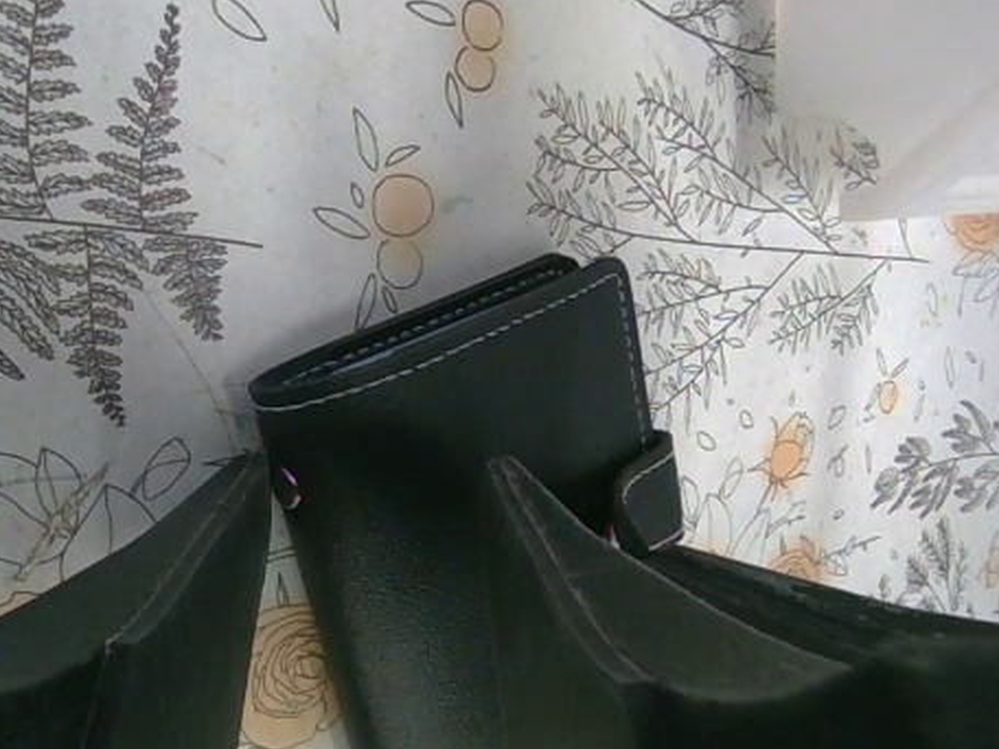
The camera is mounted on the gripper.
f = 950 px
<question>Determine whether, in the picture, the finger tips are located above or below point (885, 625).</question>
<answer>above</answer>
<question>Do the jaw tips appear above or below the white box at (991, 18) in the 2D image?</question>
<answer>below</answer>
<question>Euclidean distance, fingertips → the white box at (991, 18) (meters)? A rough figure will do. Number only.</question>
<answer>0.14</answer>
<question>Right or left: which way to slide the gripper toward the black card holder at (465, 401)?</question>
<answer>right</answer>
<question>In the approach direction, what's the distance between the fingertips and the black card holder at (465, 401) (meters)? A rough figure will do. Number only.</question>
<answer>0.01</answer>
